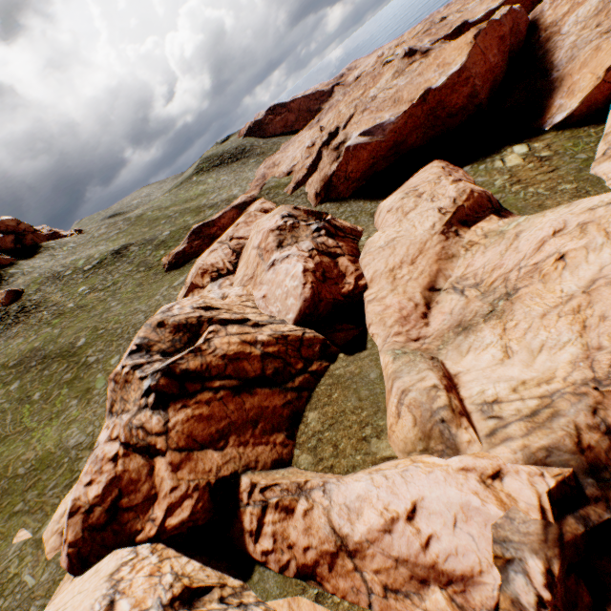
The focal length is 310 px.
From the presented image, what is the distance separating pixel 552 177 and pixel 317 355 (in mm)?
26609

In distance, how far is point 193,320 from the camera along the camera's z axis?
821 inches

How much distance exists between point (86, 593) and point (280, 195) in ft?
147

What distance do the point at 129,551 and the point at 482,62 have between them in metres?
55.1

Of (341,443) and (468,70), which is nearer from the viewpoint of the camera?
(341,443)

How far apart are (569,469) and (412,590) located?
281 inches

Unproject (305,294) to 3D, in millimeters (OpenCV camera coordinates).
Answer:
(-34, -782, 21766)

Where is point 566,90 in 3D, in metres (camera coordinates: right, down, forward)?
(27.86, -22.97, 32.59)

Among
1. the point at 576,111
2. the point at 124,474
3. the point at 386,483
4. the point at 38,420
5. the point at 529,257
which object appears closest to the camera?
the point at 386,483

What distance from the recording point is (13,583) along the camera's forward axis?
16344mm

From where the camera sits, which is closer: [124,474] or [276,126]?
[124,474]

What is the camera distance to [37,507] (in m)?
19.6

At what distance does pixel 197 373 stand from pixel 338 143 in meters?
34.7

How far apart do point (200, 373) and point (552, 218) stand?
21438 mm

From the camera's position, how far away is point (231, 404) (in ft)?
57.1

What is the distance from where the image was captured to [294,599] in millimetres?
12609

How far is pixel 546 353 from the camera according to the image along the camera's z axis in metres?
13.9

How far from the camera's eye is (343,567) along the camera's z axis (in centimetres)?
1242

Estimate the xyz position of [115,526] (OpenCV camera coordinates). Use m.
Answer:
(-8.92, 10.40, 14.38)

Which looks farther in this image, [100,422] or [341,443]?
[100,422]

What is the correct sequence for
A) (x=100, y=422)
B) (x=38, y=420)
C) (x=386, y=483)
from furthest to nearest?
(x=38, y=420)
(x=100, y=422)
(x=386, y=483)

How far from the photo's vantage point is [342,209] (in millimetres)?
37531

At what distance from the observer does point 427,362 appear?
53.3ft
